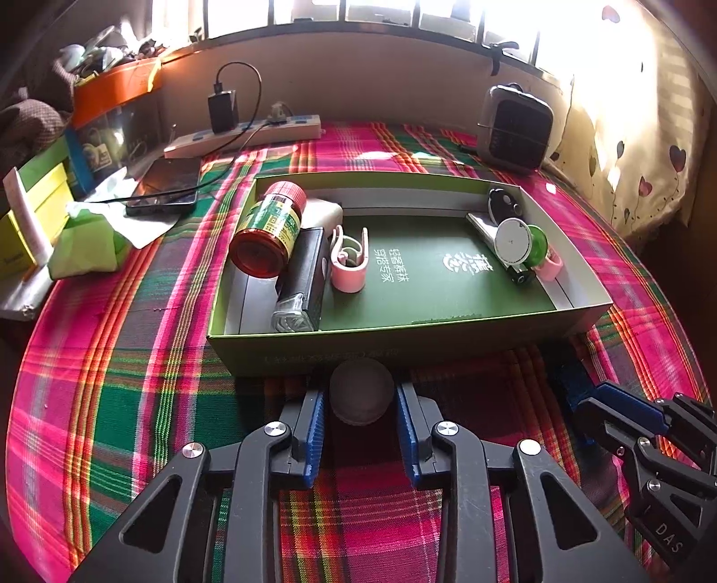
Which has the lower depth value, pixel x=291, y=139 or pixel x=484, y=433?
pixel x=484, y=433
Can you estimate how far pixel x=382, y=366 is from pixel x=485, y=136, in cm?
38.2
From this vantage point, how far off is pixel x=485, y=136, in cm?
31.7
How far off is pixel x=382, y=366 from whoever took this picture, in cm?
11.7
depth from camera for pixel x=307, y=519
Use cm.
8.7
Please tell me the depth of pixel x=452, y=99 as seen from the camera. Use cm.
42.7
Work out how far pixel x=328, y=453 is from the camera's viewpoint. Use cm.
10.7
